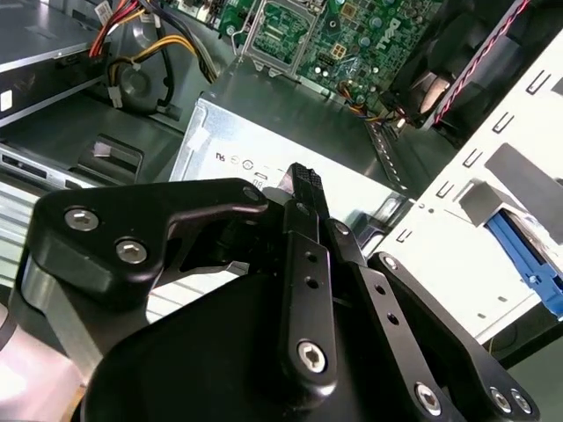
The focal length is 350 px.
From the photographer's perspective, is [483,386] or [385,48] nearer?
[483,386]

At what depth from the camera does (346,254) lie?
11.1cm

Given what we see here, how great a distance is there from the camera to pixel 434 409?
0.208 ft

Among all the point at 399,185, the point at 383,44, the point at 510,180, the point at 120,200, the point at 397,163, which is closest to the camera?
the point at 120,200

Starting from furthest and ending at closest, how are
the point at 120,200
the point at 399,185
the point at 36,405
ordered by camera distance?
the point at 36,405 > the point at 399,185 > the point at 120,200

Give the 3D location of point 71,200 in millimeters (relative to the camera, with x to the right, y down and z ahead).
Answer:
(-46, -2, 76)

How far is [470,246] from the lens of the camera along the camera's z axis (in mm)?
434

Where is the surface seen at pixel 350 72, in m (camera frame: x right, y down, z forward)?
(0.062, -0.122, 0.310)

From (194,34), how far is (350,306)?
296mm

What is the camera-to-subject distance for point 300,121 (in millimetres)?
239

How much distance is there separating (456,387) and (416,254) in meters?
0.384

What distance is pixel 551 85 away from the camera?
163 mm

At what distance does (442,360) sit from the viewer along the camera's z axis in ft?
0.304

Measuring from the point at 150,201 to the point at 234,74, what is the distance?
0.194 meters

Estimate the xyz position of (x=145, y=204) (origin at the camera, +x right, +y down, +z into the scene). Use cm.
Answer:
(-3.4, -0.1, 8.7)

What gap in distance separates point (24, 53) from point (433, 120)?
0.254 m

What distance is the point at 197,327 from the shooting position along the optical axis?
0.069m

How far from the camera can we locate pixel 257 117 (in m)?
0.209

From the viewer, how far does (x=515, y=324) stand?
1669 millimetres

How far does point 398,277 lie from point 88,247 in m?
0.089

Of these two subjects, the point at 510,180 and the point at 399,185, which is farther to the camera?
the point at 510,180

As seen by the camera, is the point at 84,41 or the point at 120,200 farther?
the point at 84,41

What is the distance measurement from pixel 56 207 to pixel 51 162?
17.5 cm
